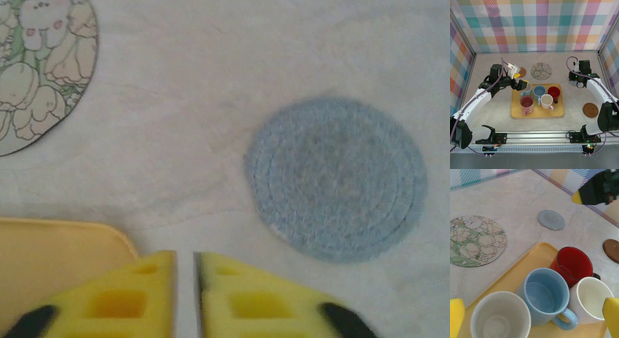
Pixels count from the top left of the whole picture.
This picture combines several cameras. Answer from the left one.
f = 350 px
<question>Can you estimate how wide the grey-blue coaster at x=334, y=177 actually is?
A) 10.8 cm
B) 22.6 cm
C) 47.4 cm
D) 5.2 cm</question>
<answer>A</answer>
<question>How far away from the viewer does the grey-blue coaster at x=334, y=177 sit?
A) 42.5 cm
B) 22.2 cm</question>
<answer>B</answer>
